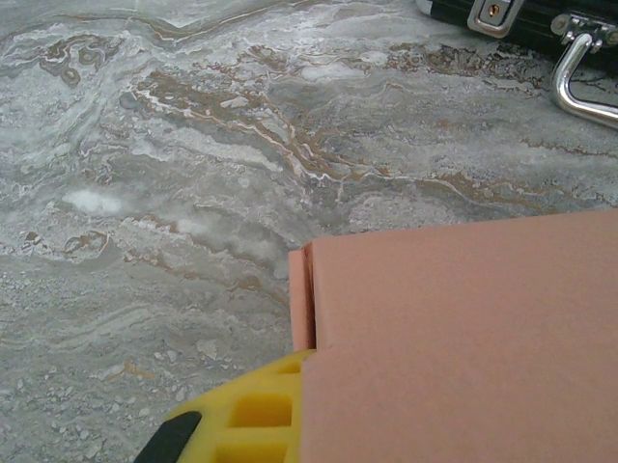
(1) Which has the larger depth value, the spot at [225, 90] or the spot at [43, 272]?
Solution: The spot at [225, 90].
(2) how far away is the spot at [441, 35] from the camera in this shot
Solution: 24.9 cm.
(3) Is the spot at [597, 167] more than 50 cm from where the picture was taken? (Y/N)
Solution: N.
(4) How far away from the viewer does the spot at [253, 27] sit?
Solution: 25.7 cm.
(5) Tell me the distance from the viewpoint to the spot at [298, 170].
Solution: 20.5 cm.
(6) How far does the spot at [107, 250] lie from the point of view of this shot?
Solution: 18.8 cm.
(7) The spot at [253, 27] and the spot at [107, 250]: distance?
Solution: 17.6 cm.
